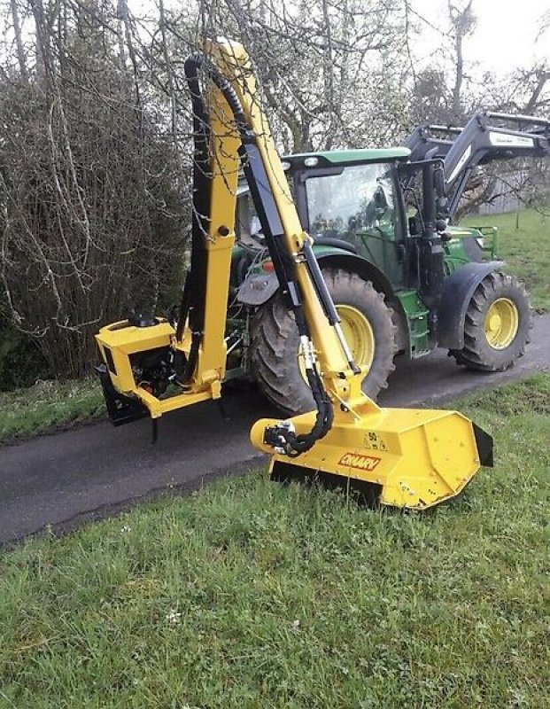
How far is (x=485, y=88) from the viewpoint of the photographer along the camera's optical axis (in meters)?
11.2

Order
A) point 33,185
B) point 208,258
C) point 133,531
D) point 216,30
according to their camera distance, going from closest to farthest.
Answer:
point 216,30 < point 133,531 < point 208,258 < point 33,185

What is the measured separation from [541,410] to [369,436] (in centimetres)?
242

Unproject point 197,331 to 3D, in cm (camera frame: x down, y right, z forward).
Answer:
(-17, -55, 480)

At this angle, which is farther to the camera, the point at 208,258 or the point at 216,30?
the point at 208,258

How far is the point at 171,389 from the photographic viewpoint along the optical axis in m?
5.49

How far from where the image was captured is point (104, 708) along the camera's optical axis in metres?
2.38

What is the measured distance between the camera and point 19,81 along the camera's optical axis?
16.0 ft

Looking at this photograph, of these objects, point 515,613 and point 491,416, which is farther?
point 491,416

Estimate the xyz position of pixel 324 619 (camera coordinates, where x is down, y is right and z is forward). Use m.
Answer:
(1.08, 0.20, 2.76)

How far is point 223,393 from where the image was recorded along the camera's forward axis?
6.53 m

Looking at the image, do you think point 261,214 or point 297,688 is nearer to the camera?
point 297,688

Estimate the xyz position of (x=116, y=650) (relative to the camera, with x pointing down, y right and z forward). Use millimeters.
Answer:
(1175, -629, 2666)

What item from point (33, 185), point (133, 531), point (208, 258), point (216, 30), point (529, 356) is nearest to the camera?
point (216, 30)

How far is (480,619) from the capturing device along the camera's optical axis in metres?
2.71

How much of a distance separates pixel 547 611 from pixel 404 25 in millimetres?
2854

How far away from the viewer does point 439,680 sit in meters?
2.42

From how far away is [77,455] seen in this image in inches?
213

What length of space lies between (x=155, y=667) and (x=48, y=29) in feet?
9.01

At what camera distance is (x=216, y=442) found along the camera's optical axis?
536cm

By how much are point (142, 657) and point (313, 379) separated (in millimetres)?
1738

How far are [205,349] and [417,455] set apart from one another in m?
1.94

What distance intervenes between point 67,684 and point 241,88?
2809 millimetres
